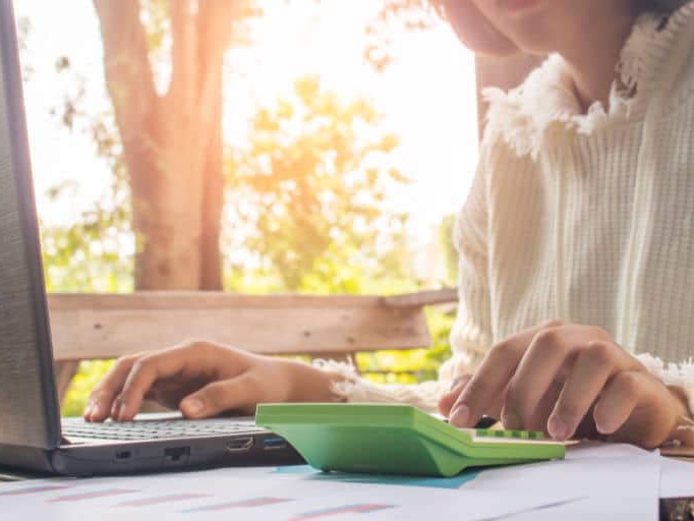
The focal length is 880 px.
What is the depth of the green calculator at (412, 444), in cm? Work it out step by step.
Opposite edges: (266, 430), (568, 444)
Actual size ≈ 15.8 cm
Size in pixels = √((568 − 266)² + (444 − 430)²) = 302 px
Depth = focal length × actual size ÷ size in pixels = 880 × 15.8 ÷ 302 = 46.0 cm
